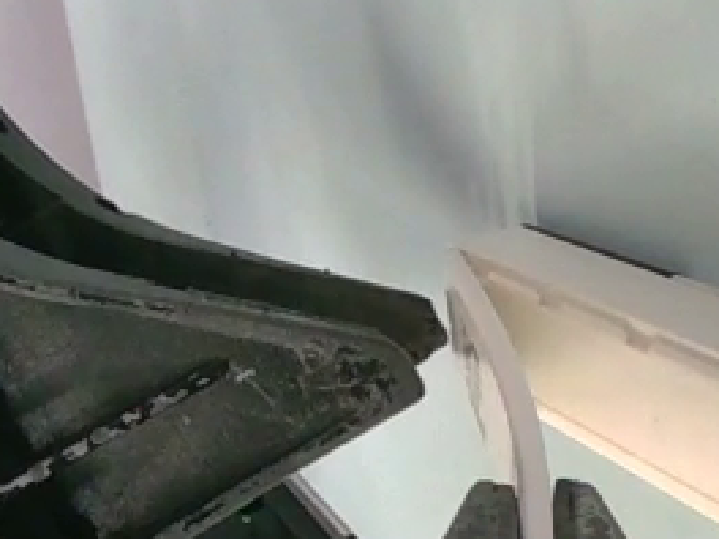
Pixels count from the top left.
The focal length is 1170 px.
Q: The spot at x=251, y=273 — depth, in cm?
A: 26.2
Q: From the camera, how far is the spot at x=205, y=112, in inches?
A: 17.7
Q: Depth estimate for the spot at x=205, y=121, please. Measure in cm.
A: 45.3
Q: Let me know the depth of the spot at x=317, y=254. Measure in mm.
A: 377
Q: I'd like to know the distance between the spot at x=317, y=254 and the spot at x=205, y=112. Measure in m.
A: 0.100
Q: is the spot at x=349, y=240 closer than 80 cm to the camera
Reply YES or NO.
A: YES.
